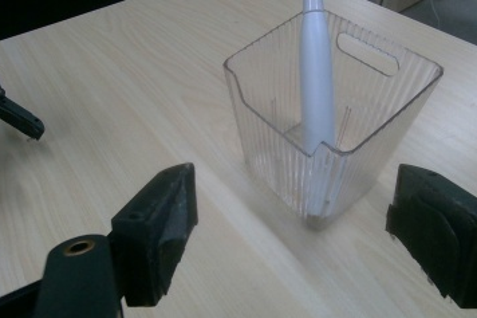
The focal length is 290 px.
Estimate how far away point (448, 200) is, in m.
0.07
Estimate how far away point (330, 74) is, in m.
0.21
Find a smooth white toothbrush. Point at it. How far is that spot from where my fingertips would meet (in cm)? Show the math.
Where the fingertips would meet: at (290, 177), depth ≈ 11.2 cm
Smooth white toothbrush: at (316, 74), depth ≈ 20.5 cm
Ahead = object depth - fingertip depth = 20.5 - 11.2 = 9.3 cm
Right of the fingertips ≈ 2.6 cm
Down from the fingertips ≈ -6.7 cm
Distance = √(ahead² + right² + down²) = √(9.3² + 2.6² + (-6.7)²) = 11.8 cm
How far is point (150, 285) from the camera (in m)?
0.07
